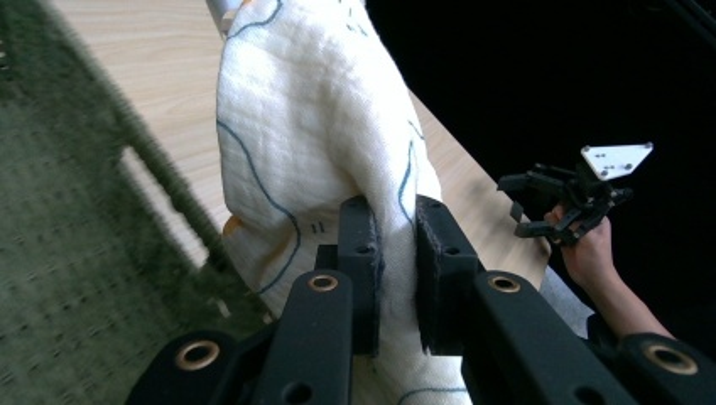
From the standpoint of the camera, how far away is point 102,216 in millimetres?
253

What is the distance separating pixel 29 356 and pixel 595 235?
22.51 inches

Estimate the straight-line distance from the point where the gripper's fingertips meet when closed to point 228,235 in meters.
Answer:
0.07

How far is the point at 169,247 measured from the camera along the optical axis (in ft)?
0.68

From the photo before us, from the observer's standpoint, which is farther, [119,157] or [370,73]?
[119,157]

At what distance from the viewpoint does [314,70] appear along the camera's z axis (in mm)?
101

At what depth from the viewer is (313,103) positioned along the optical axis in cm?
10.3

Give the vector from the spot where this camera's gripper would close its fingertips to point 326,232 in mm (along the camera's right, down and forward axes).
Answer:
(-20, 3, 8)

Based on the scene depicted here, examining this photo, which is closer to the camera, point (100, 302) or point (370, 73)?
point (370, 73)

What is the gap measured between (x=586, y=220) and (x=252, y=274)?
46.3 cm

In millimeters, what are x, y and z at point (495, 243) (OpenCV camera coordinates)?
(196, 59, 514)

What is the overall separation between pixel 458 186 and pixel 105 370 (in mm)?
465

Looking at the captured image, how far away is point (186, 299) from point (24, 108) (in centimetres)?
19.3

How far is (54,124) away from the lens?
0.26 metres

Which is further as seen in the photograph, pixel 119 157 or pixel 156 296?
pixel 156 296

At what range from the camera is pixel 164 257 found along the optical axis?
218mm

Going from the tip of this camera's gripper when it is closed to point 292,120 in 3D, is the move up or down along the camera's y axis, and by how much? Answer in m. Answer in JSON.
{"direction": "up", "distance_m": 0.030}

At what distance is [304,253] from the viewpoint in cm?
12.6

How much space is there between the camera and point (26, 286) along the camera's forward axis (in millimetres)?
212

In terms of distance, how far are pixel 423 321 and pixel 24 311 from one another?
238mm

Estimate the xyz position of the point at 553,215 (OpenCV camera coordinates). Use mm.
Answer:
(266, 18, 493)

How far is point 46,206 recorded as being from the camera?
239mm

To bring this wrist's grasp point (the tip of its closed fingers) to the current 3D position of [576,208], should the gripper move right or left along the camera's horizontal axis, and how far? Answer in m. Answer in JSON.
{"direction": "right", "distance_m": 0.274}

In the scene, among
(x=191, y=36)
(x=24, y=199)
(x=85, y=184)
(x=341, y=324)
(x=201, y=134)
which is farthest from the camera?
(x=191, y=36)

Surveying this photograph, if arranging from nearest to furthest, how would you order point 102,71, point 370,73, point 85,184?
point 370,73 → point 102,71 → point 85,184

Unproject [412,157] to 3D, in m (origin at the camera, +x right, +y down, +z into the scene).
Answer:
(0.015, -0.012, 0.096)

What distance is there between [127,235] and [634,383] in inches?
10.65
